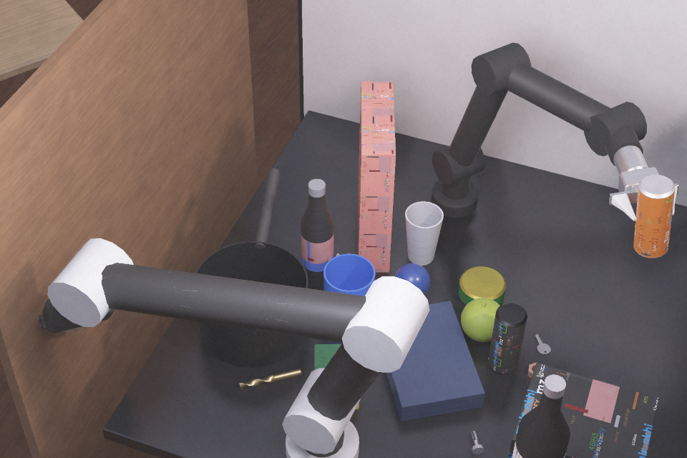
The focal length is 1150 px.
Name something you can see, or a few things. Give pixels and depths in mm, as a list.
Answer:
- cup (423, 231): 2101 mm
- bottle (316, 233): 2040 mm

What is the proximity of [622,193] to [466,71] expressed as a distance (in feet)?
1.915

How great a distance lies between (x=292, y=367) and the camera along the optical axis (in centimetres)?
200.3

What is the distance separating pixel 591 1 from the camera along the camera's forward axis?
2.068 meters

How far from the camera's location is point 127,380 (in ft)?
7.610

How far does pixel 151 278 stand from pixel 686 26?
3.457 ft

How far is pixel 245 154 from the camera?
2.624 m

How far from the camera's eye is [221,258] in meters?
2.059

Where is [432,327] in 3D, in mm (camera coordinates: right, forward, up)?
(157, 2019, -173)

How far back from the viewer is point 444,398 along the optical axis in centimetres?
191.0

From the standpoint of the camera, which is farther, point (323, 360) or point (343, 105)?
point (343, 105)

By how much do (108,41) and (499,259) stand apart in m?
0.837

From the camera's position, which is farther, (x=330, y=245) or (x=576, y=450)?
(x=330, y=245)

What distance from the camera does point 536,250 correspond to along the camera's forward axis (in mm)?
2209

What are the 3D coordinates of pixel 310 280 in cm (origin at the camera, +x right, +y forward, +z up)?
(-6.1, 213.2, -9.6)

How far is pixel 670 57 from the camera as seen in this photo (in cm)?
208.6

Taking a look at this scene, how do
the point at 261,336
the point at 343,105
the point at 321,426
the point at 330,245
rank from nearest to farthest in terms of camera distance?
1. the point at 321,426
2. the point at 261,336
3. the point at 330,245
4. the point at 343,105

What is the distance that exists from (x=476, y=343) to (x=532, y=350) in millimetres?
99
